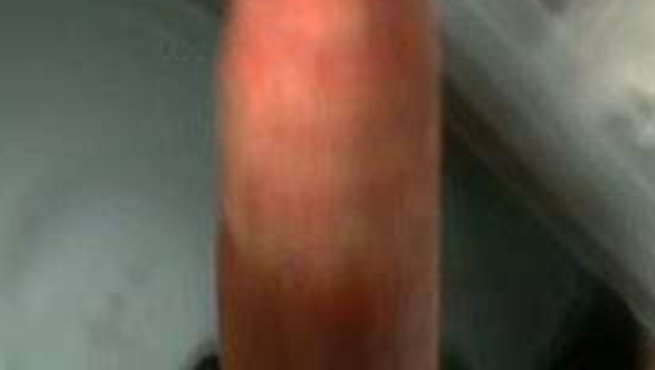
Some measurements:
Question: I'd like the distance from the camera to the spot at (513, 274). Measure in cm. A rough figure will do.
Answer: I'd say 26cm.

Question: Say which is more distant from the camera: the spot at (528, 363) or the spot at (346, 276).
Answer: That would be the spot at (528, 363).

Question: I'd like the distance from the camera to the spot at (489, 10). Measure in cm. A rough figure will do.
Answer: Its depth is about 24cm.

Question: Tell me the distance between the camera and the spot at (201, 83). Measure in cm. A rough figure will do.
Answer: Depth: 24cm.

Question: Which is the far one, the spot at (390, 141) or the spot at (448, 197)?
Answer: I think the spot at (448, 197).

